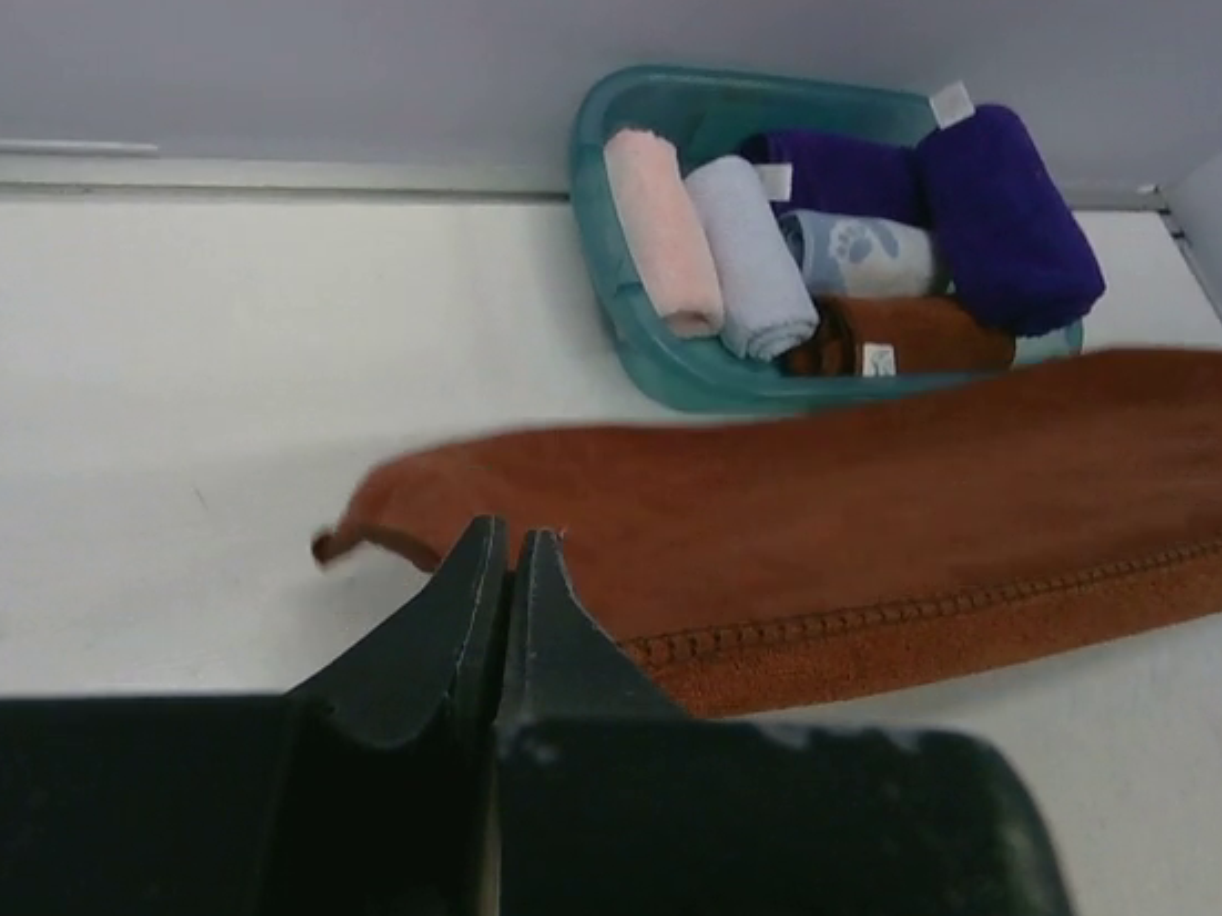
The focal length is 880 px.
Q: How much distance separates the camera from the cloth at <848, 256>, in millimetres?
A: 595 mm
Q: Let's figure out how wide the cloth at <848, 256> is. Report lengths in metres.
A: 0.055 m
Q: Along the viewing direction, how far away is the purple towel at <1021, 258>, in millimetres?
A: 572 mm
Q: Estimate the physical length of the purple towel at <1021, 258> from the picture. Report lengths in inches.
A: 6.2 in
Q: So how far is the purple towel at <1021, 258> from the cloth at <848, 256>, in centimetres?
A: 11.0 cm
